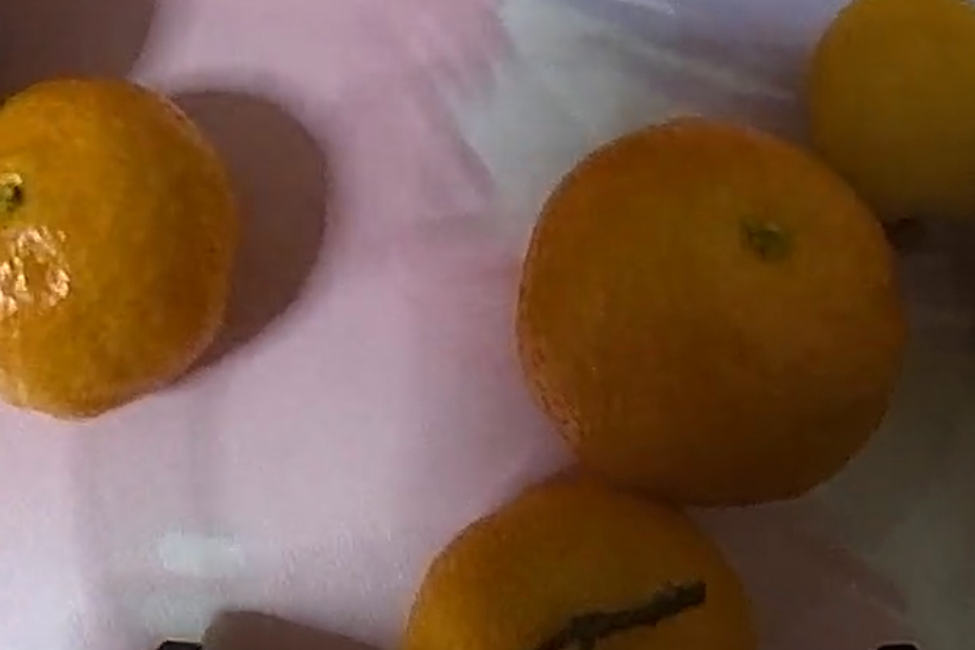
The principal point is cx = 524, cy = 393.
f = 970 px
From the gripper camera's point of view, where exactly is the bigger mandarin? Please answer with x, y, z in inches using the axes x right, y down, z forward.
[0.7, -0.4, 3.7]
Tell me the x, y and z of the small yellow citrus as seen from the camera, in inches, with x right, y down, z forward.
[2.0, -1.6, 4.4]
